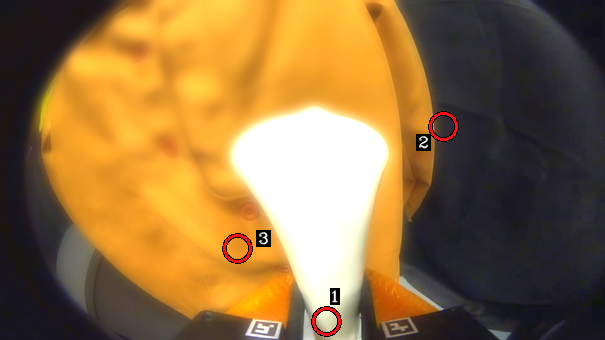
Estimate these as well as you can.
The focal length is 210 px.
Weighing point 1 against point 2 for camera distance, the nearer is point 1.
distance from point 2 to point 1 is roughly 556 millimetres
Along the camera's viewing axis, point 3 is 160 millimetres out.
